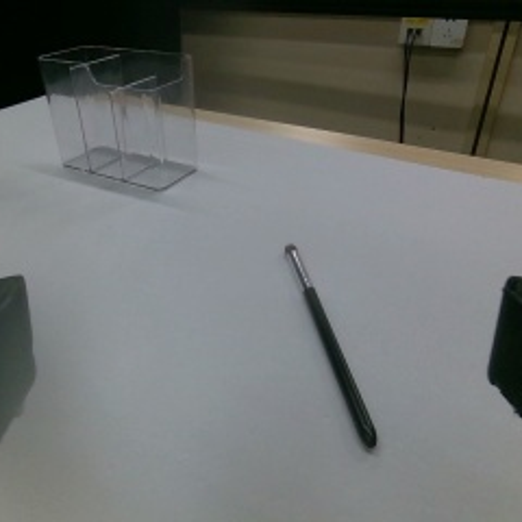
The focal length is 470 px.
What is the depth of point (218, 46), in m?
1.644
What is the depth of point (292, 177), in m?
0.419
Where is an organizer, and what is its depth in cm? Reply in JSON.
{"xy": [120, 90], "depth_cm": 36.9}
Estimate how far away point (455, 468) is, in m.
0.182
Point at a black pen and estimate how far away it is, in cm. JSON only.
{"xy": [333, 353], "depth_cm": 23.1}
